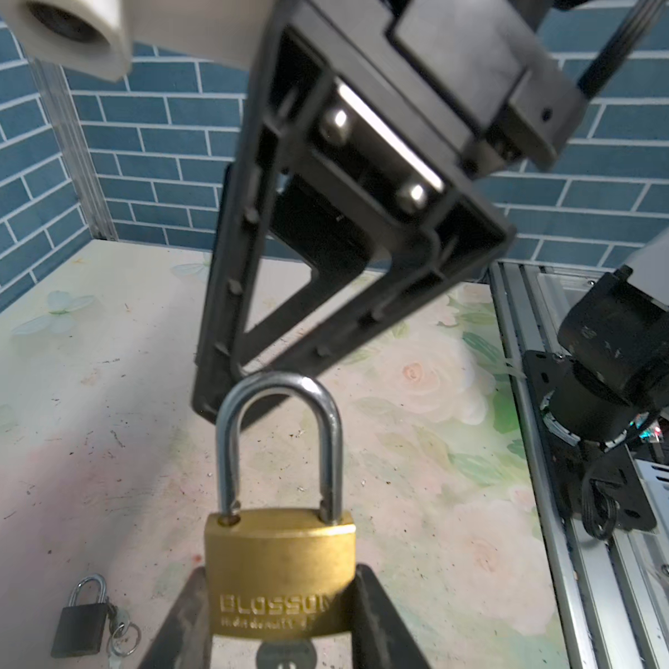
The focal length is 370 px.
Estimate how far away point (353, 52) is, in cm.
7.2
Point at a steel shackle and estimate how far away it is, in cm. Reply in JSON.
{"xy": [266, 384], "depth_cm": 8.7}
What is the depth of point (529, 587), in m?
0.29
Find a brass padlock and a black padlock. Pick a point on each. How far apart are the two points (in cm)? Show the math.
Brass padlock: at (280, 556), depth ≈ 8.4 cm
Black padlock: at (80, 630), depth ≈ 27.2 cm
Gap across the image ≈ 20.1 cm
Depth gap = 27.2 − 8.4 = 18.8 cm
Distance = √(gap across the image² + depth gap²) = √(20.1² + 18.8²) = 27.5 cm
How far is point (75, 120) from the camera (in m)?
0.65
